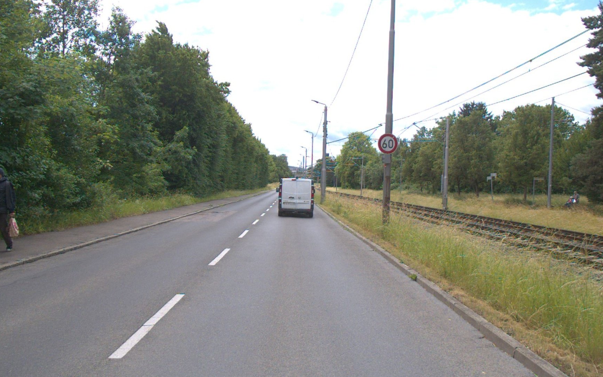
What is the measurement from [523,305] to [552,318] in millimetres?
769

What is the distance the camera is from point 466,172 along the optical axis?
2708 inches

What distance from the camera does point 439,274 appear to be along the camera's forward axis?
978 centimetres

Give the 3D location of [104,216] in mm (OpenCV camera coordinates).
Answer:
(-7276, 995, 20867)

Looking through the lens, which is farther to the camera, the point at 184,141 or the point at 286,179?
the point at 184,141

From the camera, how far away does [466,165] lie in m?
69.7

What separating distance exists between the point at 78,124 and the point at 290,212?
1201 cm

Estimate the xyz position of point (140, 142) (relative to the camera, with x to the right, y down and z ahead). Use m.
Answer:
(-8.62, -2.35, 30.21)

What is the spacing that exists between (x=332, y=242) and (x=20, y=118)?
8521 millimetres

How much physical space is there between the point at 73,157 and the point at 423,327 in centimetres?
1590

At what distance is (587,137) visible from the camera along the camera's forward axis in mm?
42779

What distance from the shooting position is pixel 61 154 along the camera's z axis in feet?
61.9

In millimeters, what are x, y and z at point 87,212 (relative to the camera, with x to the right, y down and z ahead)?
(-7633, 816, 20157)

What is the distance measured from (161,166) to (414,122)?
2506 centimetres

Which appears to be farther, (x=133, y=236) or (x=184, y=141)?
(x=184, y=141)

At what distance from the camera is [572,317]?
5.72m

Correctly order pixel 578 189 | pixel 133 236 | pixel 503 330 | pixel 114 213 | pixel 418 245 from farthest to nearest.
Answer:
pixel 578 189
pixel 114 213
pixel 133 236
pixel 418 245
pixel 503 330

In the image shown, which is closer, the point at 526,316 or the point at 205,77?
the point at 526,316

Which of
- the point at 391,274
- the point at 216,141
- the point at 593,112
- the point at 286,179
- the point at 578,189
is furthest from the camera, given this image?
the point at 216,141

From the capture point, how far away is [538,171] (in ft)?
171

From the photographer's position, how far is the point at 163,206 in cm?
3110

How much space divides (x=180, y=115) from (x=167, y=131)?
1.60 metres

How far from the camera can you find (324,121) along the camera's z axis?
51.8 meters
